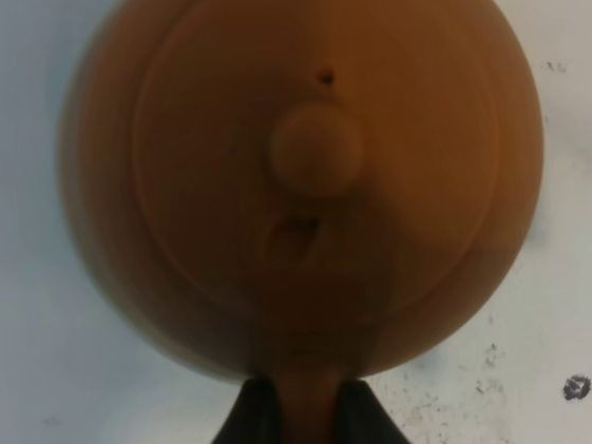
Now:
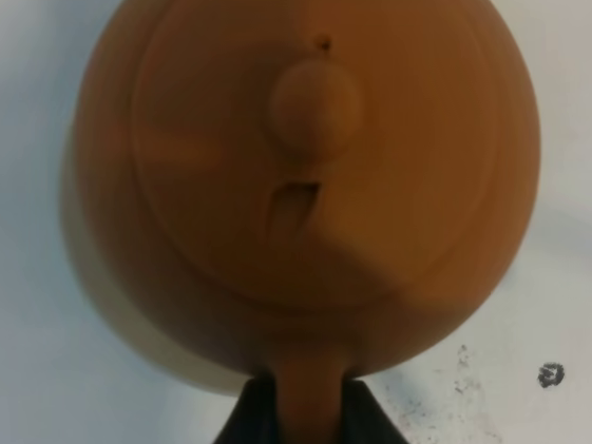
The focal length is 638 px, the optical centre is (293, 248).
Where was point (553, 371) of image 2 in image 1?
[580, 384]
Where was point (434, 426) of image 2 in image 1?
[446, 423]
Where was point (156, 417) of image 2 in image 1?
[151, 372]
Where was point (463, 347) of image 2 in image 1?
[493, 346]
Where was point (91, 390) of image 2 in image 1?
[82, 333]
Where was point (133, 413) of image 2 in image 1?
[126, 365]
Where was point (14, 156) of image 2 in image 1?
[26, 53]
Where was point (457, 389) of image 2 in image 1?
[478, 389]
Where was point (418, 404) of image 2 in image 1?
[434, 398]
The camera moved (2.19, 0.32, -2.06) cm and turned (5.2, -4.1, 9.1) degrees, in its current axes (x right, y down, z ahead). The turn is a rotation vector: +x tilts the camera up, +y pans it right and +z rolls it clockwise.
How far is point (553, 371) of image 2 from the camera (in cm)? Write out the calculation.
Same point in image 1: (580, 384)
Lens distortion: small
Without the rotation = (580, 384) rotated by (-5.2, 4.1, -9.1) degrees = (668, 398)
Shift in x = 668 - 553 = 115 px
Pixels from centre = 668 - 293 = 375 px
Depth = (focal length · move right - pixels from centre · move ahead) / shift = (638 · 2.19 - 375 · (-2.06)) / 115 = (1397.22 - (-772.5)) / 115 = 2169.72 / 115 = 18.9 cm
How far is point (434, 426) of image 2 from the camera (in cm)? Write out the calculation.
Same point in image 1: (446, 423)
Lens distortion: small
Without the rotation = (446, 423) rotated by (-5.2, 4.1, -9.1) degrees = (532, 460)
Shift in x = 532 - 434 = 98 px
Pixels from centre = 532 - 293 = 239 px
Depth = (focal length · move right - pixels from centre · move ahead) / shift = (638 · 2.19 - 239 · (-2.06)) / 98 = (1397.22 - (-492.34)) / 98 = 1889.56 / 98 = 19.3 cm
